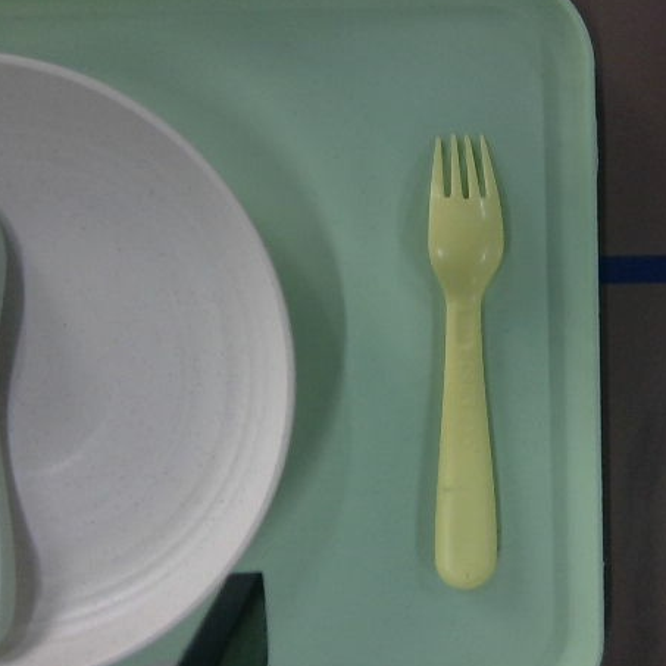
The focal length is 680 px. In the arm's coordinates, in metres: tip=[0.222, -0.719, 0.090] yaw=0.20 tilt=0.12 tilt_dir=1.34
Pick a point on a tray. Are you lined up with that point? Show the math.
Tray: at (315, 91)
Where the gripper would land: (444, 509)
Offset right in the image ≈ -0.040 m
Offset up in the image ≈ 0.141 m
Image right, in the arm's axes = (cos(yaw), sin(yaw)) = (cos(0.20), sin(0.20)) = (0.980, 0.199)
Image up, in the arm's axes = (-sin(yaw), cos(yaw)) = (-0.199, 0.980)
Move = offset right × image right + offset up × image up = -0.040 × (0.980, 0.199) + 0.141 × (-0.199, 0.980) = (-0.067, 0.130) m
New position = tip + move = (0.222, -0.719) + (-0.067, 0.130) = (0.155, -0.589) m
Length of the move = √((-0.067)² + 0.130²) = 0.146 m
Lined up (within 0.02 m)? 0.146 ≥ 0.02, so no
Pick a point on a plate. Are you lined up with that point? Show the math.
Plate: at (144, 363)
Where the gripper would land: (444, 509)
Offset right in the image ≈ -0.099 m
Offset up in the image ≈ 0.052 m
Image right, in the arm's axes = (cos(yaw), sin(yaw)) = (cos(0.20), sin(0.20)) = (0.980, 0.199)
Image up, in the arm's axes = (-sin(yaw), cos(yaw)) = (-0.199, 0.980)
Move = offset right × image right + offset up × image up = -0.099 × (0.980, 0.199) + 0.052 × (-0.199, 0.980) = (-0.107, 0.031) m
New position = tip + move = (0.222, -0.719) + (-0.107, 0.031) = (0.115, -0.688) m
Length of the move = √((-0.107)² + 0.031²) = 0.111 m
Lined up (within 0.02 m)? 0.111 ≥ 0.02, so no
